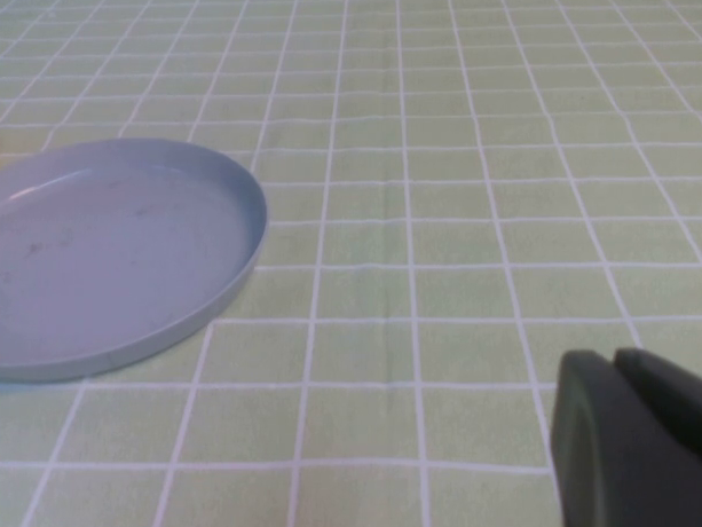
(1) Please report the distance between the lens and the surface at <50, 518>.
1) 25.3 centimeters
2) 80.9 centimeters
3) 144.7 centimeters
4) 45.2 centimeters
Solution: 1
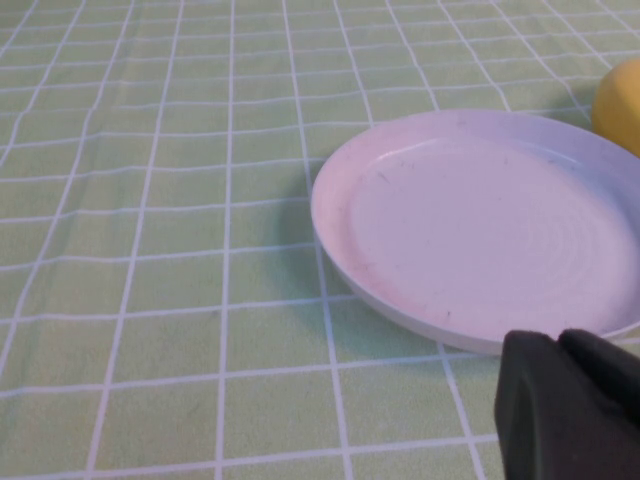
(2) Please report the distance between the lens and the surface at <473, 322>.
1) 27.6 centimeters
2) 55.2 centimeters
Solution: 1
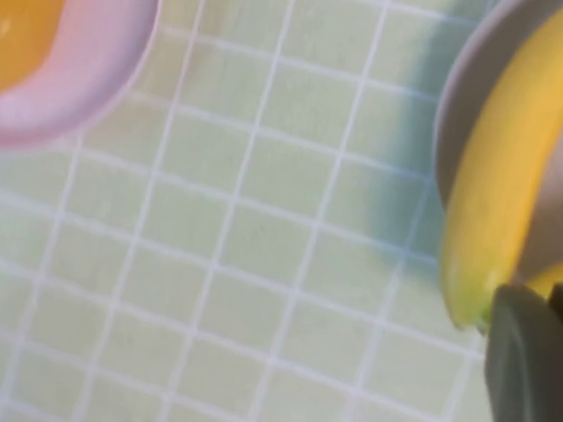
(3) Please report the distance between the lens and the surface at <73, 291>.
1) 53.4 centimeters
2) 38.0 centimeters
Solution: 2
